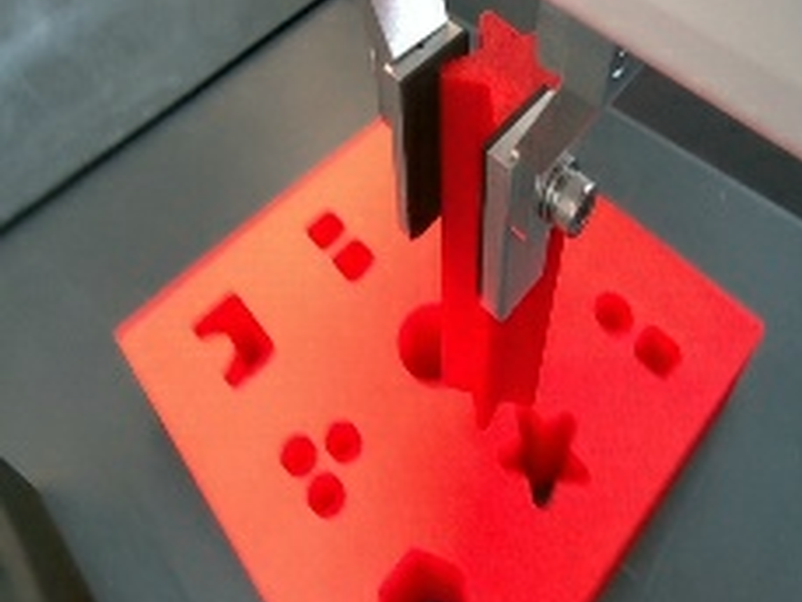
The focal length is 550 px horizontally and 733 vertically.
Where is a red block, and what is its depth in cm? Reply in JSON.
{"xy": [358, 491], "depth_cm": 22.9}
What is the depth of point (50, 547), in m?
0.25
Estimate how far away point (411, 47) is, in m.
0.13
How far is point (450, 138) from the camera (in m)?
0.14
